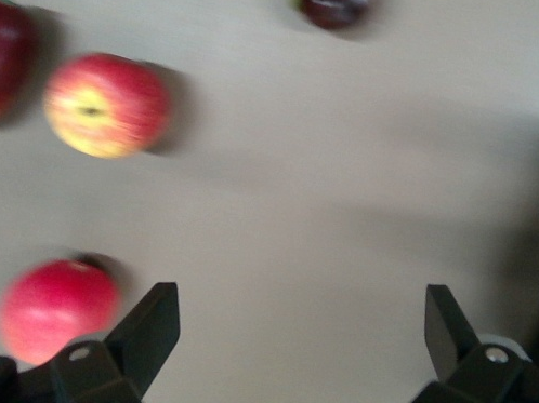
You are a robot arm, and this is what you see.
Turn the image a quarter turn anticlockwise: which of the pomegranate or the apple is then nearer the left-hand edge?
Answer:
the apple
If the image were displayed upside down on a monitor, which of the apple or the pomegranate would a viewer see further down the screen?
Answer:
the apple
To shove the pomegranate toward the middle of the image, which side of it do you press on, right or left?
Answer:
left
